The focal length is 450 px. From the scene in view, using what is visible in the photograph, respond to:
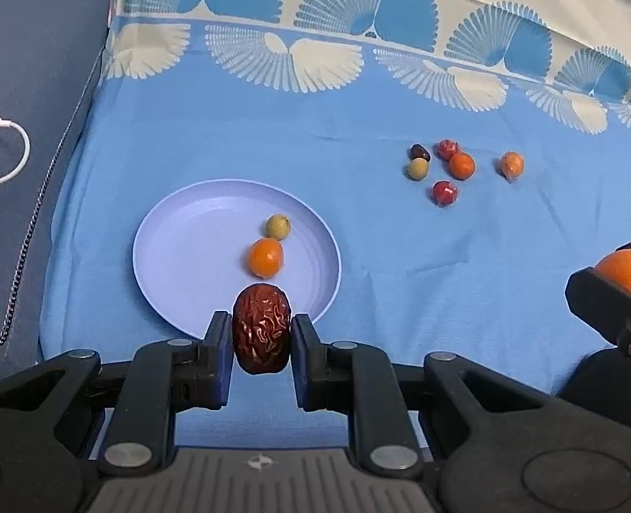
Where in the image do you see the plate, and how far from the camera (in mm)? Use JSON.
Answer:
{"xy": [180, 257], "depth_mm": 432}

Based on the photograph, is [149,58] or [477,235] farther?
[149,58]

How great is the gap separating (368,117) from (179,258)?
0.375 meters

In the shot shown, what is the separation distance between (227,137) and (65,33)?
25.6cm

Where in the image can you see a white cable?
[27,151]

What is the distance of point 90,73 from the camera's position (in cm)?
54.2

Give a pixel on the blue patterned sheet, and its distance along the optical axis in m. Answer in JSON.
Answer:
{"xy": [459, 269], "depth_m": 0.497}

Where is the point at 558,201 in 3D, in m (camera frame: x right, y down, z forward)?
(0.380, -0.076, 0.626)

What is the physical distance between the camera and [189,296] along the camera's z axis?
41.0 centimetres

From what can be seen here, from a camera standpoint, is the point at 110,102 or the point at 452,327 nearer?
the point at 452,327

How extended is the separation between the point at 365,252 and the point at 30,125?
37.4 centimetres

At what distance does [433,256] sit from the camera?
511 mm

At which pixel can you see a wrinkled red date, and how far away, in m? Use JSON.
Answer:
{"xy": [262, 336], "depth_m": 0.140}

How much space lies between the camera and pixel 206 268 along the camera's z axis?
43.4cm

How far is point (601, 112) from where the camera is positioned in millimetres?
859

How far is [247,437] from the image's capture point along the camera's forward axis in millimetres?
348

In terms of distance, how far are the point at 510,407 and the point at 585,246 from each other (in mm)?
608

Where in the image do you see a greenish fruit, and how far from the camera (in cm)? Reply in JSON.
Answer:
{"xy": [277, 227], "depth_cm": 46.5}

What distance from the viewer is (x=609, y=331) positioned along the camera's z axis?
0.452ft

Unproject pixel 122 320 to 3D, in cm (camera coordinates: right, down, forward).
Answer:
(-17.2, 6.0, 37.9)

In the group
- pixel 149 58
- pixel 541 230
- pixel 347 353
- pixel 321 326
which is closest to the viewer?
pixel 347 353

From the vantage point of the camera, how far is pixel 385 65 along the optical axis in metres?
0.753
